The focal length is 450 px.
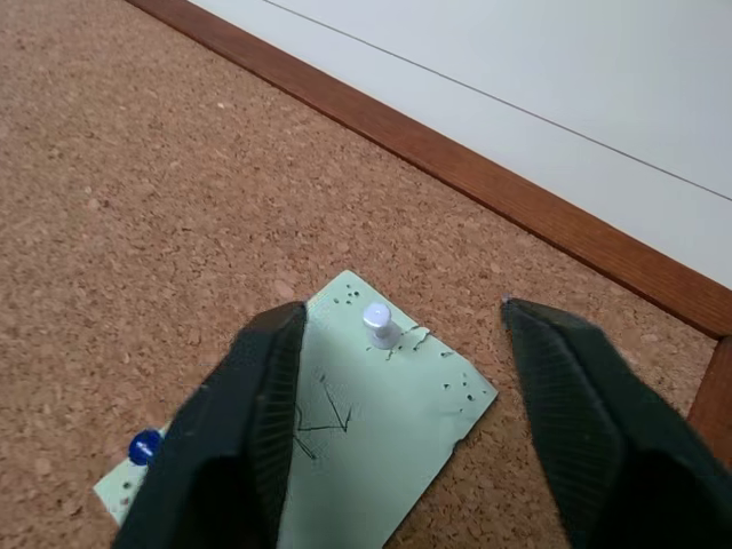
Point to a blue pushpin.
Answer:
(144, 447)

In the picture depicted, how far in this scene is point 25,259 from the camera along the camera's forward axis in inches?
4.78

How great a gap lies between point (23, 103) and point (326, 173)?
0.115 metres

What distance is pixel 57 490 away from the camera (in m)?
0.090

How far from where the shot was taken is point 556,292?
0.122 metres

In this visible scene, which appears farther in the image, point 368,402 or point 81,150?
point 81,150

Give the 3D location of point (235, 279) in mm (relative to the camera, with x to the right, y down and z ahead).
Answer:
(-34, 1, 121)

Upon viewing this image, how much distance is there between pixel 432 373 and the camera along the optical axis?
10.7 cm

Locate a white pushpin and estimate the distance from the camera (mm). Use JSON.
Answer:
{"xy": [380, 320], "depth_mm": 107}

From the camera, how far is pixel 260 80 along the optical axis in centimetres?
17.4

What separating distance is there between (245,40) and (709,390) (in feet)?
0.649

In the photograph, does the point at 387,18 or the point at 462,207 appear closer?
the point at 462,207

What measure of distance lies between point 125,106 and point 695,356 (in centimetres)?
19.4

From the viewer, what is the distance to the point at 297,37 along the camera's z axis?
20.8 centimetres

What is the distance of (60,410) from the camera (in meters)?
0.099

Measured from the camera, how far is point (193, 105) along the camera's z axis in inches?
6.41

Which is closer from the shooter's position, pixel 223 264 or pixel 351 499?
pixel 351 499

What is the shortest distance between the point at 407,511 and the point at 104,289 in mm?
92

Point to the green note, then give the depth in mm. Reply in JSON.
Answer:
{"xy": [343, 447], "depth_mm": 97}

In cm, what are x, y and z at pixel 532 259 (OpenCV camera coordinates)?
(4.9, -0.5, 12.9)
